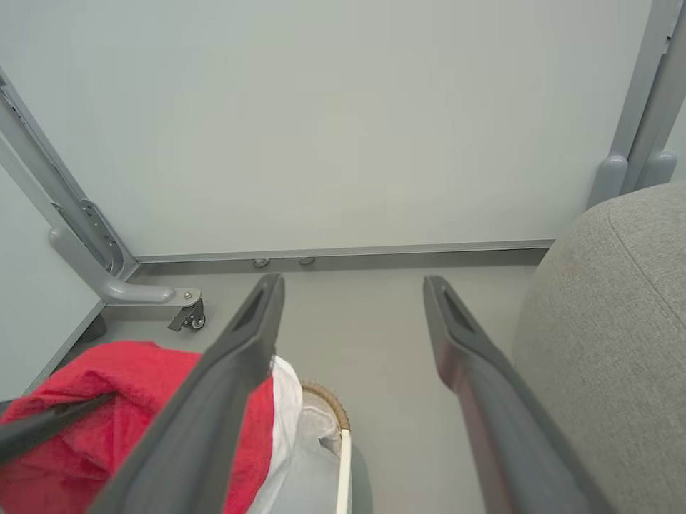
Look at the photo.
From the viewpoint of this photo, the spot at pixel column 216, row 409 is 6.7 centimeters away.
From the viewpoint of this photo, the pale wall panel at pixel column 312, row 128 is 54.3 centimeters away.
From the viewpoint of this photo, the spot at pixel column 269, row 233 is 69.6 centimeters away.
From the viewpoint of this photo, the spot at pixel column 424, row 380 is 53.8 centimeters away.
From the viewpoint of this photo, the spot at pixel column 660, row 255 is 23.5 centimeters away.
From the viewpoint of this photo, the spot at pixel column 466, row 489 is 42.2 centimeters away.
